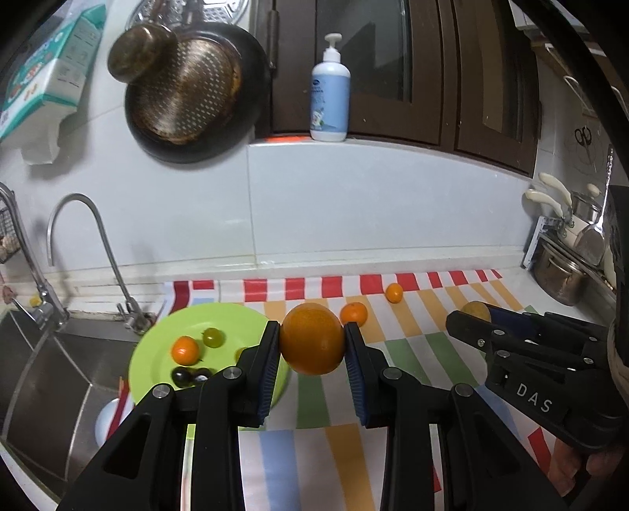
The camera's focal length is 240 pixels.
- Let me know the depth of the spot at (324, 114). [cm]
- I'd estimate 31.1 cm.
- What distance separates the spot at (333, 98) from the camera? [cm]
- The spot at (333, 98) sits about 29.5 cm away.
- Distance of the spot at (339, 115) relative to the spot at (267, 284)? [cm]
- Best guess: 30.4 cm.
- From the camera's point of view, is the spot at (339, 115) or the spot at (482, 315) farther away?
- The spot at (339, 115) is further away.
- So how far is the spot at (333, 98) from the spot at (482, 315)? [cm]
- That's roughly 33.7 cm.
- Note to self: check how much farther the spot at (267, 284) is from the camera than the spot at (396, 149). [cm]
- I'd say 7.3 cm.
